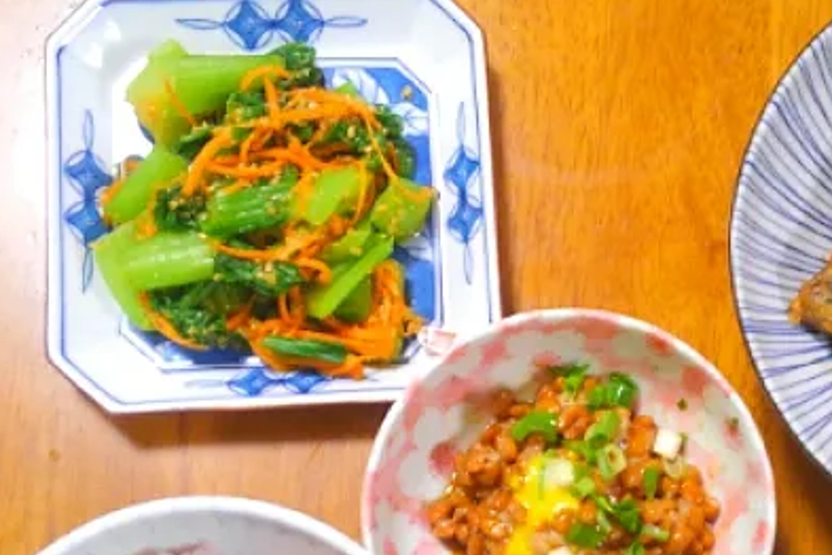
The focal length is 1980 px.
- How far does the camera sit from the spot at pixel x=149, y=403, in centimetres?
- about 47.9 centimetres
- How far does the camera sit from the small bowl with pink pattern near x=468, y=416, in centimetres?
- about 48.1 centimetres
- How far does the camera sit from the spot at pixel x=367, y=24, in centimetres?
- about 50.0 centimetres
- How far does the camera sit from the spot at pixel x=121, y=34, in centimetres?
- about 49.2 centimetres
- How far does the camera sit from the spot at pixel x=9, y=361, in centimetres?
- about 49.3 centimetres
